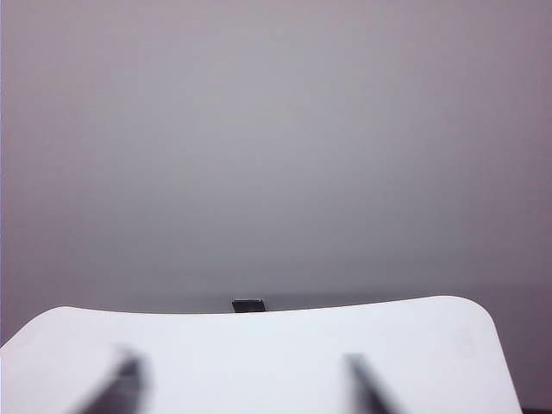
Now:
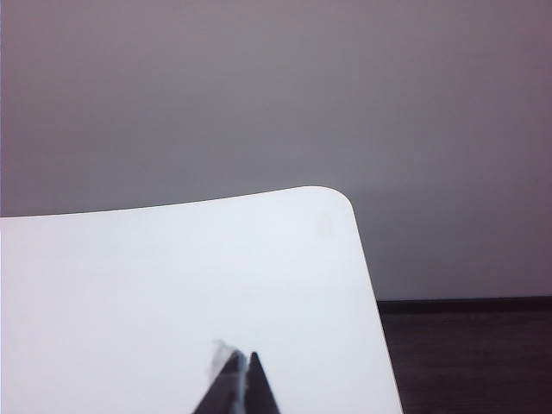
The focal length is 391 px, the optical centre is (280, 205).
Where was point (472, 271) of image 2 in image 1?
out of view
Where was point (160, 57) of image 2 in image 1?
[300, 168]
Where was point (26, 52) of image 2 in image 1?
[197, 170]
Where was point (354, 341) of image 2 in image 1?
out of view
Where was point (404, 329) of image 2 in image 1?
out of view
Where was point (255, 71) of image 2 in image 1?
[383, 174]
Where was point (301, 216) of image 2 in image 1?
[439, 328]
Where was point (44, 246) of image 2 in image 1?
[213, 340]
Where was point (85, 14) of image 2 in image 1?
[243, 140]
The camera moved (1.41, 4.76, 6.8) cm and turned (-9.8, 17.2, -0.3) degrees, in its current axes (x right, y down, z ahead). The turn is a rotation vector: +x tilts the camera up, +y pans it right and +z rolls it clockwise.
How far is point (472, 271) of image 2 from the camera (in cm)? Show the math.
Match in image 1: out of view, so can't triangulate
Estimated depth: about 105.5 cm
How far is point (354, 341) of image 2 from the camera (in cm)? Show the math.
Match in image 1: out of view, so can't triangulate
Estimated depth: about 31.9 cm
